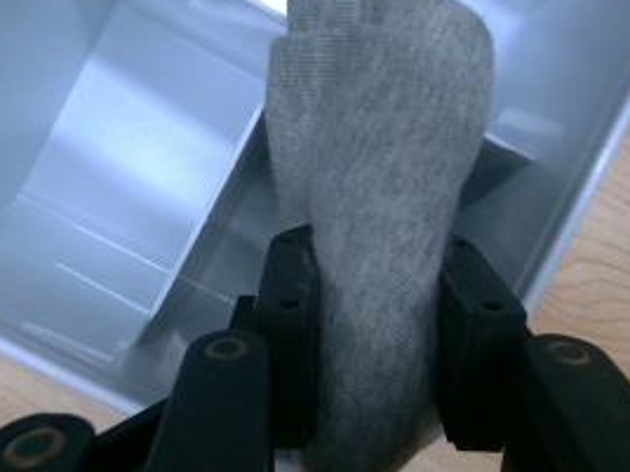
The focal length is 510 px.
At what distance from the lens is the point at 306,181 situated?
0.316 ft

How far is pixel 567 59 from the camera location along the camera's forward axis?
12.5 centimetres

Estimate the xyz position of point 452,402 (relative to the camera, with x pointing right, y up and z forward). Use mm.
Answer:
(21, -25, 76)

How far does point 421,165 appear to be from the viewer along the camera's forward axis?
8.3 cm

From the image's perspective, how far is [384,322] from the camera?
78 mm

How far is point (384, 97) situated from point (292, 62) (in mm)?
21

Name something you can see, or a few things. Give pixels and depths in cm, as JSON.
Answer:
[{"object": "rolled grey knit cloth", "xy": [381, 149], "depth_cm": 8.3}, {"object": "tray", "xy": [41, 149], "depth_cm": 15.9}]

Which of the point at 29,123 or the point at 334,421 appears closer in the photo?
the point at 334,421

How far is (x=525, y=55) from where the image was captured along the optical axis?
0.155m

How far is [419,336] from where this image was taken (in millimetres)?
80

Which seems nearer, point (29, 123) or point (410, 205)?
point (410, 205)

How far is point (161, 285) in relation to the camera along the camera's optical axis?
0.516 feet

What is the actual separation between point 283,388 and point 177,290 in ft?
0.185

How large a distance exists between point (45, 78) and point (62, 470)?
0.124m

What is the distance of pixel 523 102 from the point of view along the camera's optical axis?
0.139 metres

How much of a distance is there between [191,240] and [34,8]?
0.070 metres

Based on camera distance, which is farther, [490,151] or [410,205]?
[490,151]

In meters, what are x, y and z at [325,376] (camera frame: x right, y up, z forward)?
(0.002, -0.022, 0.080)
